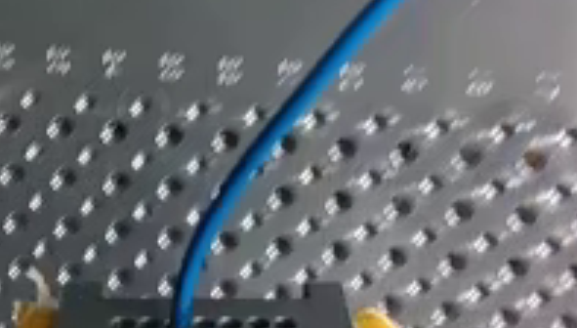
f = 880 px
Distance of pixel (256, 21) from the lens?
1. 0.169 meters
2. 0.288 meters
2.
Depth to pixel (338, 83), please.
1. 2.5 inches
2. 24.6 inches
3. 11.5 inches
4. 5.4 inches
3.
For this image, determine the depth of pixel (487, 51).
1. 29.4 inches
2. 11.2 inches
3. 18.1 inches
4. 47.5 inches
2.
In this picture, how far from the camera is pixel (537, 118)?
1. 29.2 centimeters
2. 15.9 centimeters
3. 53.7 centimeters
1.
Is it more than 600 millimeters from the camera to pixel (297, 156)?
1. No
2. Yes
1.
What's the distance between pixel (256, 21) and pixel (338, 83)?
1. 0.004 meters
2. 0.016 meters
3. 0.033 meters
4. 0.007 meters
3.
